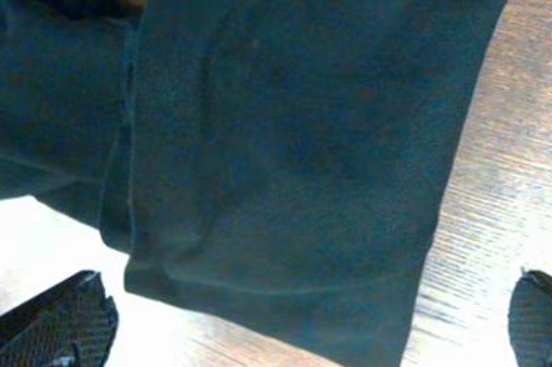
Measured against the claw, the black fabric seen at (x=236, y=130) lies left.
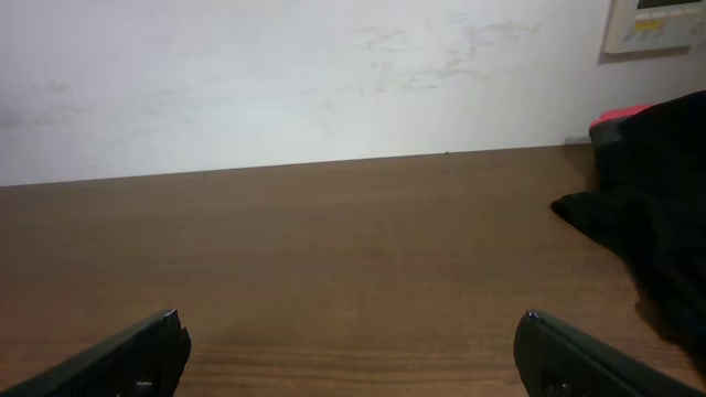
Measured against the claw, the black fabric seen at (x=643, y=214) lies right.
